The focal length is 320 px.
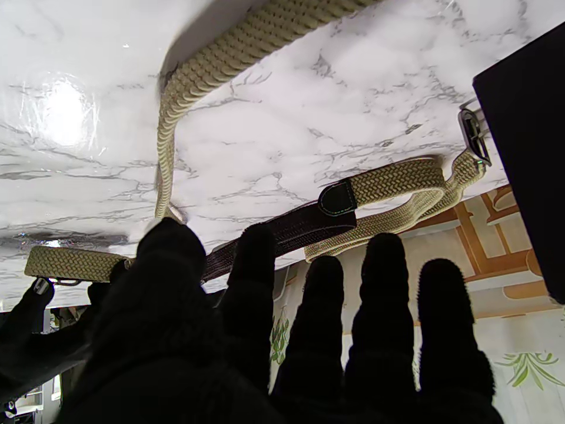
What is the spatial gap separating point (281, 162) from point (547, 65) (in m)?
0.186

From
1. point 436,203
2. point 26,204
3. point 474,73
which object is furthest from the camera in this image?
point 436,203

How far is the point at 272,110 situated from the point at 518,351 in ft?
1.739

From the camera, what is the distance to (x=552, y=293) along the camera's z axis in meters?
0.162

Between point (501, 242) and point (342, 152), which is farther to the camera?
point (501, 242)

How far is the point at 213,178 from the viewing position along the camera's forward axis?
288mm

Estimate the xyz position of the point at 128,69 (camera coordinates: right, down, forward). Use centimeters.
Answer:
(-7.4, -6.8, 16.2)

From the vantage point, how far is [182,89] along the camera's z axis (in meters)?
0.164

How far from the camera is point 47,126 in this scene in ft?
0.635

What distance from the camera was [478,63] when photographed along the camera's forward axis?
19.0 cm

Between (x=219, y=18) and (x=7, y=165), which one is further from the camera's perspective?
(x=7, y=165)

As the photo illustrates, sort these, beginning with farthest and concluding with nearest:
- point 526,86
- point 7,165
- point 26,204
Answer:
point 26,204 > point 7,165 > point 526,86

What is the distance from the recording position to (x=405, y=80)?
0.196 meters

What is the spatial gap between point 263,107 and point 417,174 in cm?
17.6

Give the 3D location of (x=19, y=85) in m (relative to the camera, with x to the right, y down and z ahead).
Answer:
(-0.125, -0.060, 0.162)

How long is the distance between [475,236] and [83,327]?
598 mm

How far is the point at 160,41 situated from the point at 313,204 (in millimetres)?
263

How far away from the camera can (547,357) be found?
437 mm

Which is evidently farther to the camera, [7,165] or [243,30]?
[7,165]

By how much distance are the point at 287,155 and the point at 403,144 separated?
10.3 cm

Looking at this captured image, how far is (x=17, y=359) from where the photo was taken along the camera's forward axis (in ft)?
1.087

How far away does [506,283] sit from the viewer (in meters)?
0.496

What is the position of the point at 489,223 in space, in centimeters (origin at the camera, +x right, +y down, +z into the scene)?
(35.9, 2.0, 53.4)
